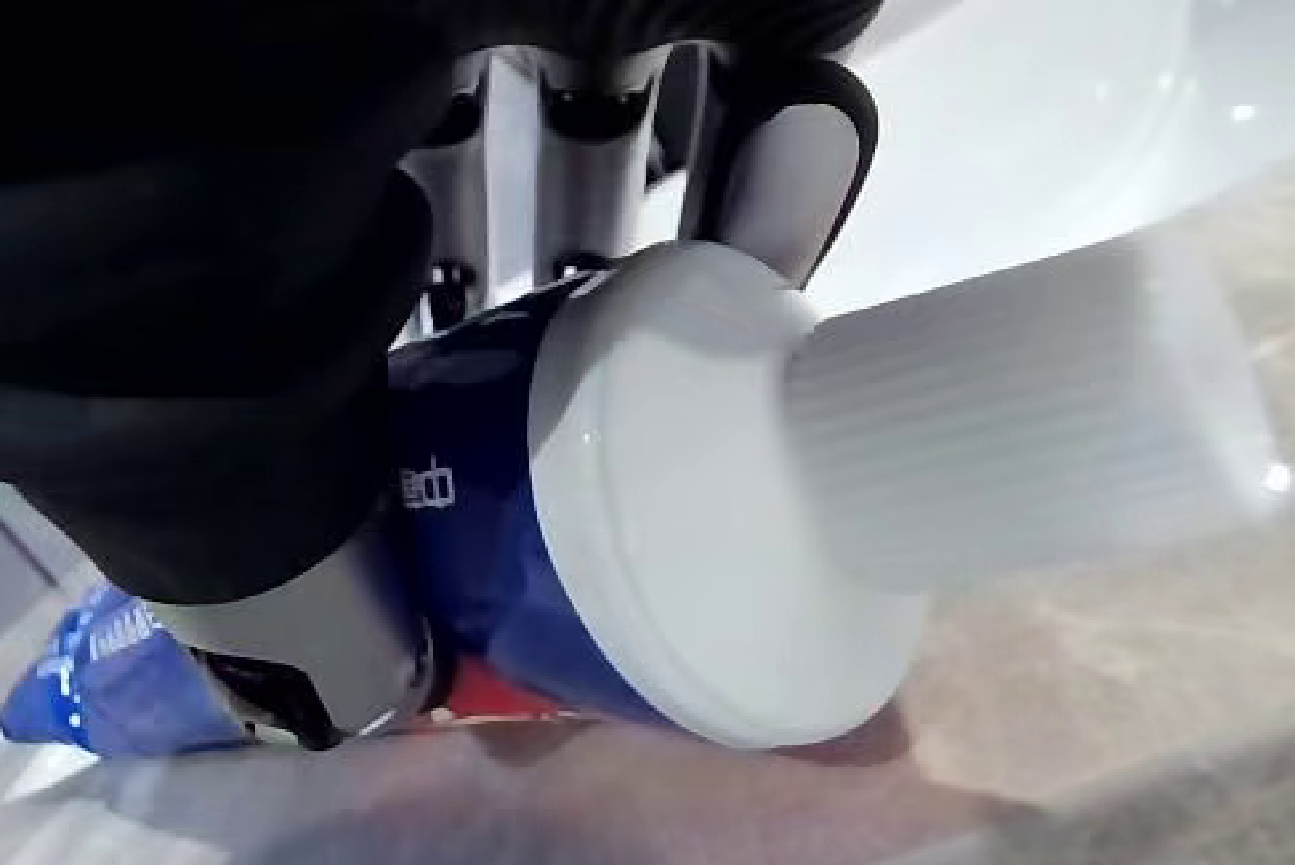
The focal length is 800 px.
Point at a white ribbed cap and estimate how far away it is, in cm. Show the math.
Position in the image: (1062, 408)
Edges: (991, 277), (1068, 560)
Apparent span = √((1068 - 991)² + (560 - 277)²) = 293 px
Physical span ≈ 2.5 cm
Distance = focal length × physical span / apparent span = 800 × 2.5 / 293 = 6.8 cm
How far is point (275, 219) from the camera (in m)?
0.052
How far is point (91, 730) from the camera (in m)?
0.164
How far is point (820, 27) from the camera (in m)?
0.085
